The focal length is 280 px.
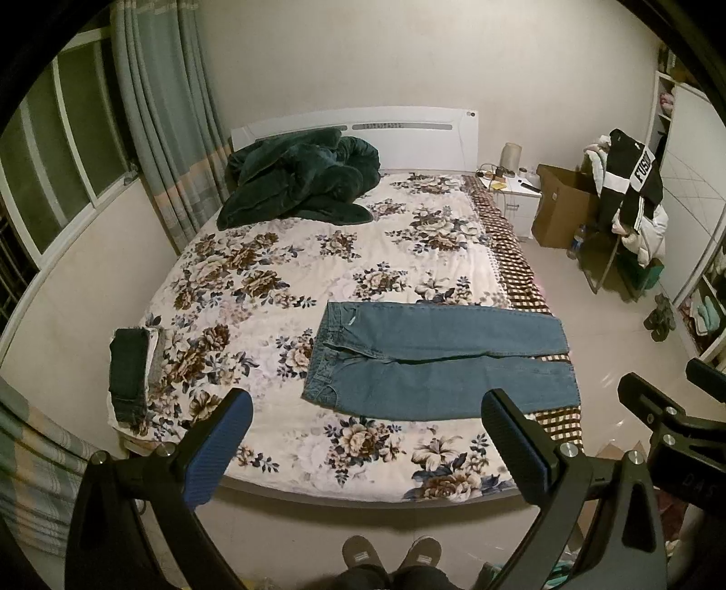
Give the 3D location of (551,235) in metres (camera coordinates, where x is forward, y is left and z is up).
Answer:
(1.933, -1.605, 0.629)

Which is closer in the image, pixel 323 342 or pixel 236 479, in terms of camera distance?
pixel 236 479

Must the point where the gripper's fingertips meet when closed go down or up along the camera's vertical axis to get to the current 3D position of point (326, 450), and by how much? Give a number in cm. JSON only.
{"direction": "down", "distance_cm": 34.8}

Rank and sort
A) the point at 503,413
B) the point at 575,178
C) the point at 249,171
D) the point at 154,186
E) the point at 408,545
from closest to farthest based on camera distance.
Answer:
the point at 503,413 → the point at 408,545 → the point at 154,186 → the point at 249,171 → the point at 575,178

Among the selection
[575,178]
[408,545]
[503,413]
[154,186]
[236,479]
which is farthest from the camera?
[575,178]

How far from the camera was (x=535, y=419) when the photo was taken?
2.177ft

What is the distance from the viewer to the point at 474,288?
99.1 cm

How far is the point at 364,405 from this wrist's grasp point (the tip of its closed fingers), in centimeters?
65.6

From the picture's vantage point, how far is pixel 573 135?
1.576m

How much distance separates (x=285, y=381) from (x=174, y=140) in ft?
5.452

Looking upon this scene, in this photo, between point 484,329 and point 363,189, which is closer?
point 484,329

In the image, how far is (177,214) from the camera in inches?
55.84

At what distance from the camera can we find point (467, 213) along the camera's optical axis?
1.402 meters

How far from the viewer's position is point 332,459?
2.188 feet

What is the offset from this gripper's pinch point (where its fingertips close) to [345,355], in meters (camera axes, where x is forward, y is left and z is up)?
(0.719, 0.058, -0.108)

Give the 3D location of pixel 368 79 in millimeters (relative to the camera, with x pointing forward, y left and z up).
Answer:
(1471, -32, 1619)

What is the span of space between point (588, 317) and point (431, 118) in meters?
1.846

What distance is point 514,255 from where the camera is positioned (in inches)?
44.44

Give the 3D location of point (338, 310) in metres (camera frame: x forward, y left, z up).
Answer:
(0.971, 0.090, -0.005)

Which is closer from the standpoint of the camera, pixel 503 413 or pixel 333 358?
pixel 503 413

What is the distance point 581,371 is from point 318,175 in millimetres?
1876

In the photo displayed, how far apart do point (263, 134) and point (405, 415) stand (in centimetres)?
217.1

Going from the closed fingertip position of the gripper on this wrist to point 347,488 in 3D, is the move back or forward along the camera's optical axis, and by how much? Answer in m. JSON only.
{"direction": "forward", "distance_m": 0.495}

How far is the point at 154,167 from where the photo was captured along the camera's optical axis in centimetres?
113.3

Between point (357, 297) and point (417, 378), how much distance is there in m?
0.378

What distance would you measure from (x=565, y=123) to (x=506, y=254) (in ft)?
5.819

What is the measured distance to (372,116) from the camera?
5.454ft
